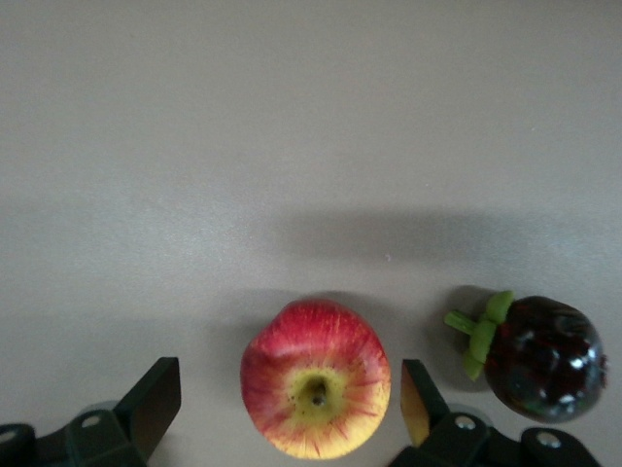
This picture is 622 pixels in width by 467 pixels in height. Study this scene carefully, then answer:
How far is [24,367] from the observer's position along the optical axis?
23.0cm

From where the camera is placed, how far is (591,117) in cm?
22.5

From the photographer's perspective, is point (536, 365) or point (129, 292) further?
point (129, 292)

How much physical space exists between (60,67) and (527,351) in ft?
1.010

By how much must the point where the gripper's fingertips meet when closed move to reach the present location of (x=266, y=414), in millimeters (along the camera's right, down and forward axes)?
(-11, 16, 2)

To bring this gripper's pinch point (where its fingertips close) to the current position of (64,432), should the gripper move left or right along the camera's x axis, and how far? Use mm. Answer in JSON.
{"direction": "left", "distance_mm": 57}

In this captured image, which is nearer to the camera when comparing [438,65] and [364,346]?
[364,346]

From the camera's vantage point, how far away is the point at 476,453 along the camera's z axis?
93 millimetres

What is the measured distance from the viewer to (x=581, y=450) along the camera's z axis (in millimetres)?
93

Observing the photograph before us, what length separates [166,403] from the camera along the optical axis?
5.43 inches

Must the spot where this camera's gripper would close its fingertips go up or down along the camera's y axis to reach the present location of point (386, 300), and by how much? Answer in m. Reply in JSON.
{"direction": "up", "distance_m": 0.025}

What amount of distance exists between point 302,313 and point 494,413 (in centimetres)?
14.5

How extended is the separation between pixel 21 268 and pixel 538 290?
316 mm

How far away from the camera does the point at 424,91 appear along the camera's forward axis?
227 mm

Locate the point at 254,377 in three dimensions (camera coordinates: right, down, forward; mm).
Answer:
(-27, 62, 167)

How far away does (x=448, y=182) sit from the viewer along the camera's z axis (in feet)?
0.742

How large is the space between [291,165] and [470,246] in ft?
0.389

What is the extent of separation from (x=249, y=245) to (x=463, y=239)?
129 millimetres

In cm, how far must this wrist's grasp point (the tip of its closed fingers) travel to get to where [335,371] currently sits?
2.0

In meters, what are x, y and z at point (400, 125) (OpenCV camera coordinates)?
(0.052, -0.068, 0.227)

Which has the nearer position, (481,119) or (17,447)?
(17,447)

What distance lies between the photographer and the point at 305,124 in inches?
8.97

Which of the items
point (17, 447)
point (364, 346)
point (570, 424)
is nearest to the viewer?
point (17, 447)

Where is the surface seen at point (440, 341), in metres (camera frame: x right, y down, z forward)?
(0.076, 0.062, 0.226)

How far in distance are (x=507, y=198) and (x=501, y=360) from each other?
0.096 m

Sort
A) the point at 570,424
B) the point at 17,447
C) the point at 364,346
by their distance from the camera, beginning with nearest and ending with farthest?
the point at 17,447, the point at 364,346, the point at 570,424

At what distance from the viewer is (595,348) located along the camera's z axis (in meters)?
0.176
